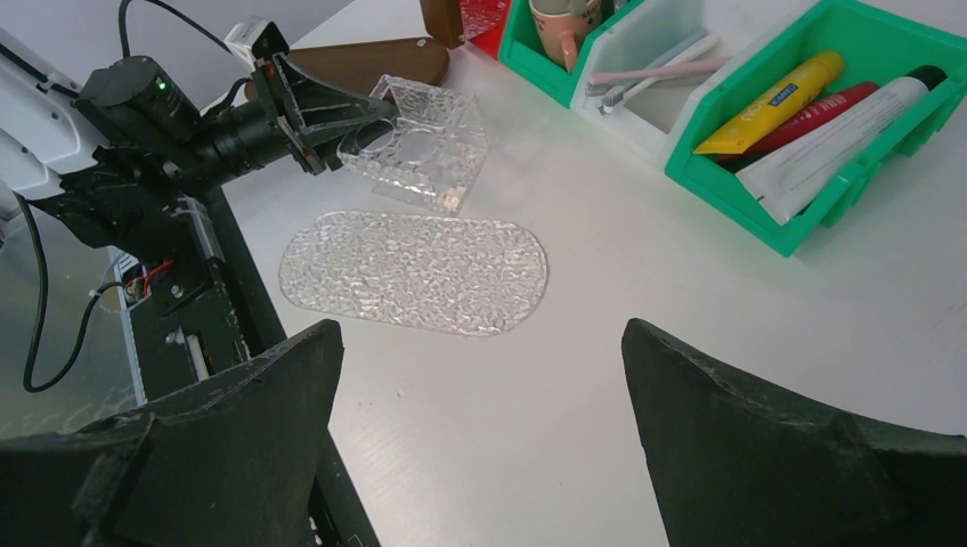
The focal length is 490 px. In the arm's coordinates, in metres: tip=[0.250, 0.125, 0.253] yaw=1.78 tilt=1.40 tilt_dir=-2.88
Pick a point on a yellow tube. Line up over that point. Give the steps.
Yellow tube: at (797, 90)
Spot straight below the gripper: (591, 452)
Gap right in the picture ≈ 0.195 m
Gap up in the picture ≈ 0.255 m
Picture right, in the arm's axes = (cos(yaw), sin(yaw)) = (cos(1.78), sin(1.78)) = (-0.208, 0.978)
Picture up, in the arm's axes = (-sin(yaw), cos(yaw)) = (-0.978, -0.208)
Move = gap right × picture right + gap up × picture up = 0.195 × (-0.208, 0.978) + 0.255 × (-0.978, -0.208) = (-0.290, 0.138) m
Target = tip + move = (0.250, 0.125) + (-0.290, 0.138) = (-0.040, 0.263) m
Distance to move = √((-0.290)² + 0.138²) = 0.321 m
Lined up already (within 0.02 m)? 0.321 ≥ 0.02, so no
